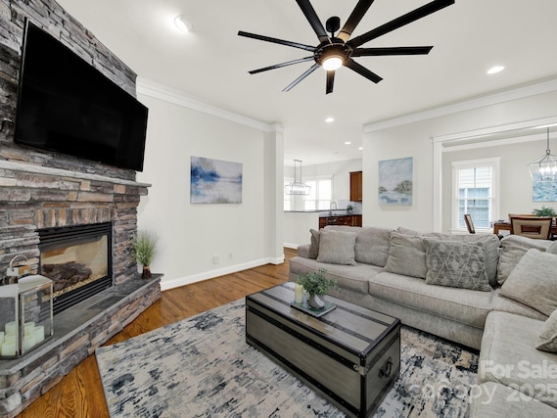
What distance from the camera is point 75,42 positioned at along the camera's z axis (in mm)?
2090

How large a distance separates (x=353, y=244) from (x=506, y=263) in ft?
4.52

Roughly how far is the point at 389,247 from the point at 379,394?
178 cm

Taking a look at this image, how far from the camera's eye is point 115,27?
2149 mm

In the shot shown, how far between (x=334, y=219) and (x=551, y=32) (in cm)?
539

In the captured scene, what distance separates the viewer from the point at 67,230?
6.91 ft

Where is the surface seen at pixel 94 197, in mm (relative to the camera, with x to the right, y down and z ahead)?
(-1755, -112, 2239)

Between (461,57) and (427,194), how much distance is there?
6.91 feet

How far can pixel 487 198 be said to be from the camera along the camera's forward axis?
19.2ft

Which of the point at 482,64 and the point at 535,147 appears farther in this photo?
the point at 535,147

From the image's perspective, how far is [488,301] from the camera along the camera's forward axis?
202cm

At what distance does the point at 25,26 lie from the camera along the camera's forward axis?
145 centimetres

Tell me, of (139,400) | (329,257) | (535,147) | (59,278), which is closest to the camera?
(139,400)

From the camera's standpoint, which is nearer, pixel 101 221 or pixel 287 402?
pixel 287 402

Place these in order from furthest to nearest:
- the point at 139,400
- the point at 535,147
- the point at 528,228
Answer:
1. the point at 535,147
2. the point at 528,228
3. the point at 139,400

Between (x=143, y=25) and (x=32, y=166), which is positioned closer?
(x=32, y=166)

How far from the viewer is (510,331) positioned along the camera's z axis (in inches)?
62.3

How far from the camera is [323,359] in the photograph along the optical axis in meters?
1.53

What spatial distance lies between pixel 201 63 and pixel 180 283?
291 centimetres

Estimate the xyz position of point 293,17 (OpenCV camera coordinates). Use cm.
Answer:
(12, -162, 207)

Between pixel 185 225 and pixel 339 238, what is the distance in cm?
222

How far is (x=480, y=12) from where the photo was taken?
2054 mm

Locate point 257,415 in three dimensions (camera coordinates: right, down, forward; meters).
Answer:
(-0.12, 1.21, 1.42)
